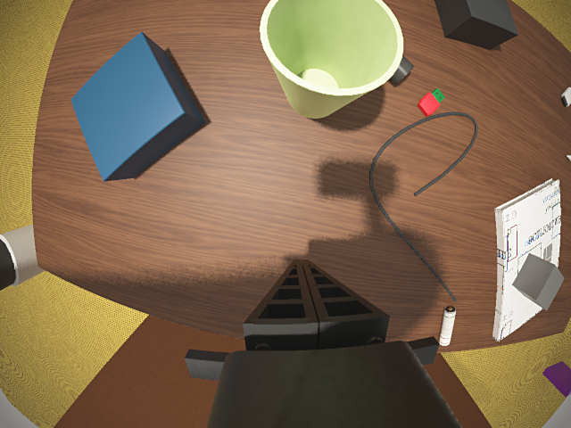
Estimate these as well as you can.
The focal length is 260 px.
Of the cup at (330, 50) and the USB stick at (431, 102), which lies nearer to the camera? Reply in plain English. Of the two, the cup at (330, 50) and the USB stick at (431, 102), the one nearest the camera is the cup.
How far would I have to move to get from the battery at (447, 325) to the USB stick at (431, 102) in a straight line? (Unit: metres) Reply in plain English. Between the battery at (447, 325) and the USB stick at (431, 102), the distance is 0.240 meters.
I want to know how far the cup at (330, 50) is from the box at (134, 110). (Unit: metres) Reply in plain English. The estimated distance from the box at (134, 110) to the cup at (330, 50) is 0.156 meters.
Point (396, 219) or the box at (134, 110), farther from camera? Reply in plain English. Between point (396, 219) and the box at (134, 110), the more distant from the lens is point (396, 219).
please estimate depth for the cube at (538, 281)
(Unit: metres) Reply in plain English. The camera's distance to the cube at (538, 281) comes out to 0.183 meters.
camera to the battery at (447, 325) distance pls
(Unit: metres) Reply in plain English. The distance from the camera to the battery at (447, 325) is 0.231 meters.
